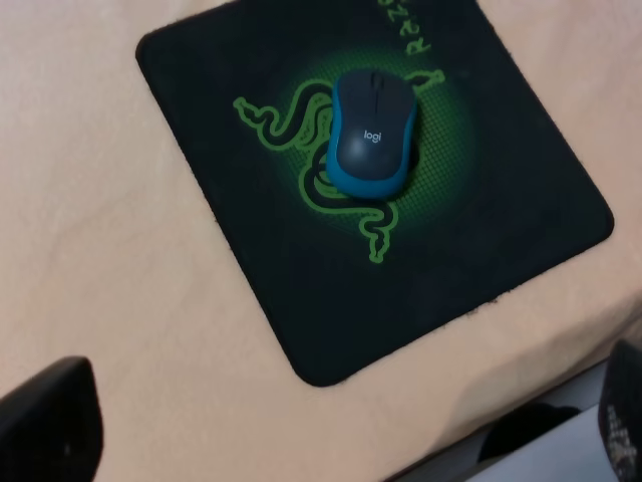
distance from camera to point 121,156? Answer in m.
Around 0.412 meters.
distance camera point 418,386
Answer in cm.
Around 39.0 centimeters.
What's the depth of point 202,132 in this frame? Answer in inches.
Around 16.5 inches.
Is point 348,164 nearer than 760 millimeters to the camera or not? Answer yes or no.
Yes.
